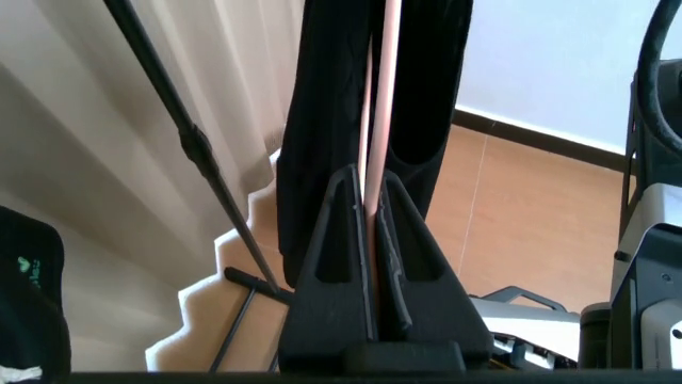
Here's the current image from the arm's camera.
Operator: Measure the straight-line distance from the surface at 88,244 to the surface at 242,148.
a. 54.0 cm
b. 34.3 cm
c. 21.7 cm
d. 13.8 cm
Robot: a
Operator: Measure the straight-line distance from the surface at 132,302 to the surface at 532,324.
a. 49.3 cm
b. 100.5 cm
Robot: b
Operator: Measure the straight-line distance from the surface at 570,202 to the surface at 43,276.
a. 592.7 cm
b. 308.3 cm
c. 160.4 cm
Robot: c
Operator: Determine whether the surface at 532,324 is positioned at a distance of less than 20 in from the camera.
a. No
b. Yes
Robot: a
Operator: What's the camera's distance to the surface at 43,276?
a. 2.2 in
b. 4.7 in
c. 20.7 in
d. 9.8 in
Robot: c
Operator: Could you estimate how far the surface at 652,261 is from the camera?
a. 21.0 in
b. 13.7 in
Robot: b
